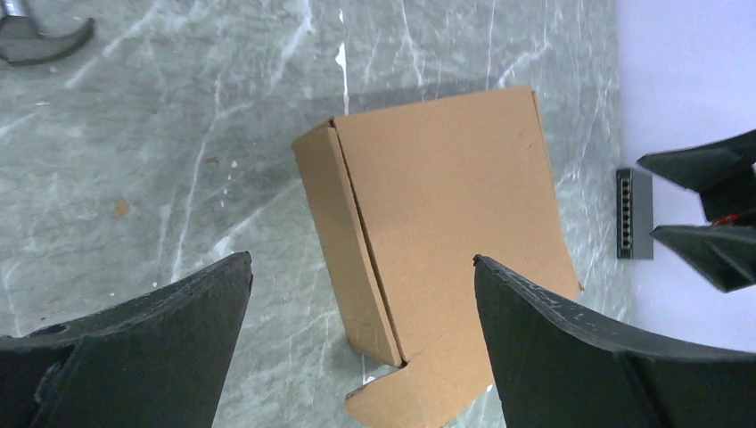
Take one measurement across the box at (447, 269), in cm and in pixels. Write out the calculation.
Physical size ≈ 24.0 cm
Edges: (413, 104), (474, 398)
Size in pixels = √((474 − 413)² + (398 − 104)²) = 300 px
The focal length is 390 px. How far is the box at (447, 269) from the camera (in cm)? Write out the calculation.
Depth = focal length × physical size / size in pixels = 390 × 24.0 / 300 = 31.2 cm
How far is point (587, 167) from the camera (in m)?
0.61
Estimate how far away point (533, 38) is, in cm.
52.4
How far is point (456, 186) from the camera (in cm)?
32.5
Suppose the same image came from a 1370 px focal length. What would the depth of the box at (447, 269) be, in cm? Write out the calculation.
Depth = focal length × physical size / size in pixels = 1370 × 24.0 / 300 = 109.6 cm
